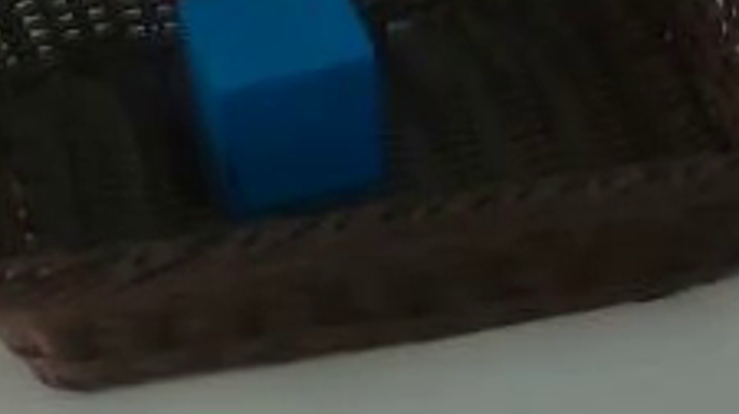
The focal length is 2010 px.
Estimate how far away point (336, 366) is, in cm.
59.7
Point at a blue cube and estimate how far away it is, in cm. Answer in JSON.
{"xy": [287, 87], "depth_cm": 58.4}
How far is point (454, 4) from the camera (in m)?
0.681
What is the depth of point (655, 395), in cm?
57.7
